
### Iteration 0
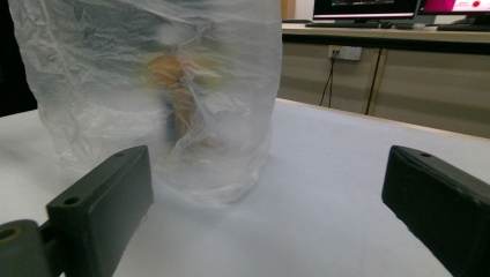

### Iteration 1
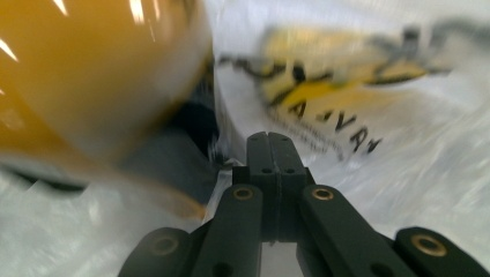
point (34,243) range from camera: 16.9 centimeters
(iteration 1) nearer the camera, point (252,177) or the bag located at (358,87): Point (252,177)
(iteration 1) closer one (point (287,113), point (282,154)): Point (282,154)
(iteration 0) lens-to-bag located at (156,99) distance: 24.5 centimeters
